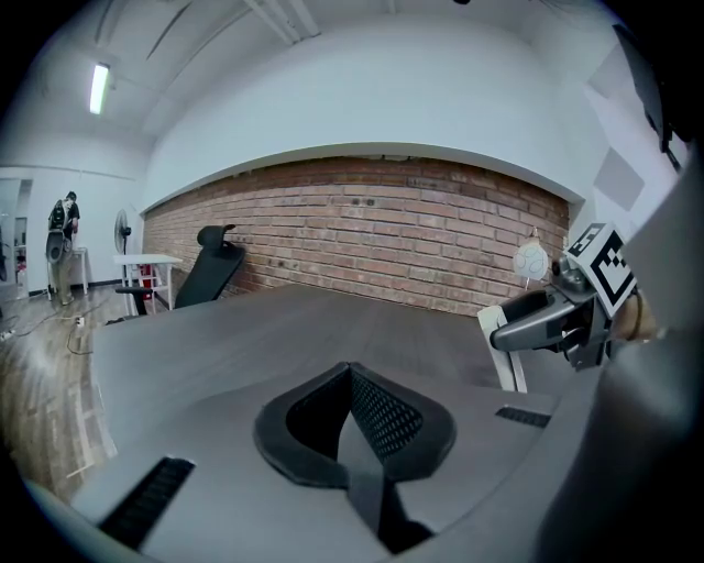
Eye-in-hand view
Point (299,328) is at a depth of 38 cm.
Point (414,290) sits 71 cm from the camera.
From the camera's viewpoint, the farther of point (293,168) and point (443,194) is point (293,168).
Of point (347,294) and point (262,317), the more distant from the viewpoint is point (347,294).
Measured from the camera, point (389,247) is 72 cm away.
